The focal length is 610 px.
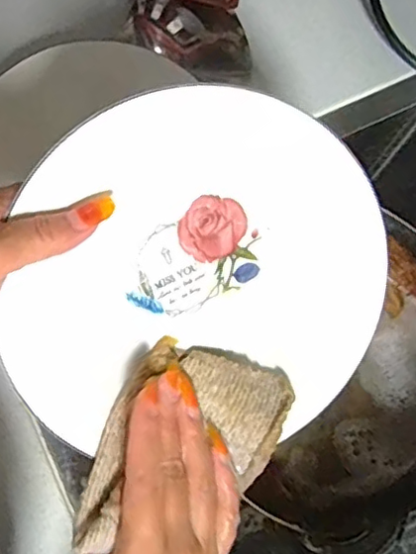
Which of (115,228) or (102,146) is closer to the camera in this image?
(102,146)

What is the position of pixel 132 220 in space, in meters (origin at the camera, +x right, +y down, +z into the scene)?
(-0.038, -0.028, 0.305)

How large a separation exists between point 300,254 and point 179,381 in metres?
0.093

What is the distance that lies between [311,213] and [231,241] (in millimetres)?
44

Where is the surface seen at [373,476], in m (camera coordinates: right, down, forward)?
(0.156, 0.190, 0.595)

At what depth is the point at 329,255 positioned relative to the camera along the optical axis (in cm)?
33.2

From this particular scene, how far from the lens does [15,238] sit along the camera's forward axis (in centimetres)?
25.4

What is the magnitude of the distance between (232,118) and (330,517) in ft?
1.419

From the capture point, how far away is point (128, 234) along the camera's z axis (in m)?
0.308

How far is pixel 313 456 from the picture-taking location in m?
0.601

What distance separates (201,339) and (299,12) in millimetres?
305

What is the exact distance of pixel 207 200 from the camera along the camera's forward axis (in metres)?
0.316

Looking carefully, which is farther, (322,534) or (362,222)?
(322,534)

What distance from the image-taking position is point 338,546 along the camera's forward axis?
0.611m

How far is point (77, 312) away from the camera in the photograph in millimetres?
313

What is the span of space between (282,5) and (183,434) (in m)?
0.358

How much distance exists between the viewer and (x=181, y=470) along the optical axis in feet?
1.023

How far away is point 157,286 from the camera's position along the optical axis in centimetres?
32.3

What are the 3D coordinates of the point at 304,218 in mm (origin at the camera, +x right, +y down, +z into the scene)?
(50, -31, 326)

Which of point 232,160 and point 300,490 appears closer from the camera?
point 232,160

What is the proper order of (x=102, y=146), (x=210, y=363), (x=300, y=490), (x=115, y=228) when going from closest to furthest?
(x=102, y=146) < (x=115, y=228) < (x=210, y=363) < (x=300, y=490)

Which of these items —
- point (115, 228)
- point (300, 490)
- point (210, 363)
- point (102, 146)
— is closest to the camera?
point (102, 146)

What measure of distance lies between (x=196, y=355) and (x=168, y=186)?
0.093 meters
